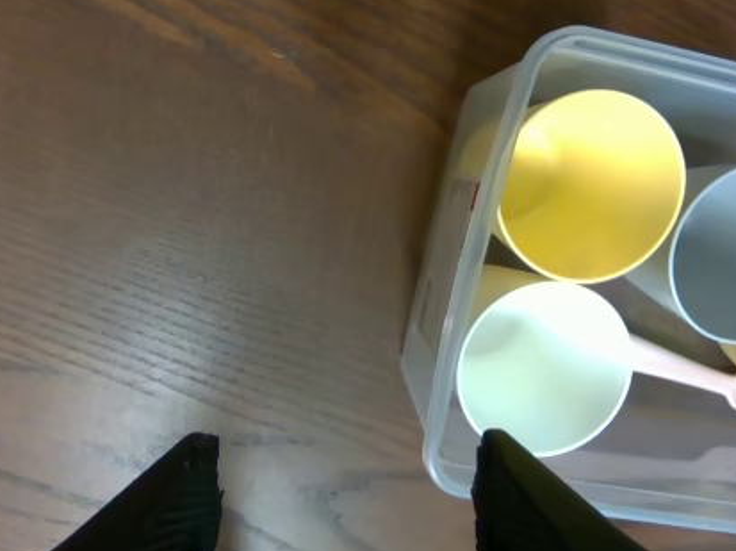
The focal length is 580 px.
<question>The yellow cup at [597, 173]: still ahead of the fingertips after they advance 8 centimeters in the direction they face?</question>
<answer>Yes.</answer>
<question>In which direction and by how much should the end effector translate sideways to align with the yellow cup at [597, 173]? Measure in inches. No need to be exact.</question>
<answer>Right 5 inches.</answer>
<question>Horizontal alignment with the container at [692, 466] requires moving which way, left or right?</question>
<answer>Right.</answer>
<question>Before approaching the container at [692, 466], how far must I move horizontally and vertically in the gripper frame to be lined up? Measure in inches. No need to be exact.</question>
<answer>Right 9 inches; down 8 inches.</answer>
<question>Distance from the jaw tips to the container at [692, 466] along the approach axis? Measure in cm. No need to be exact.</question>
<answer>20 centimeters.</answer>
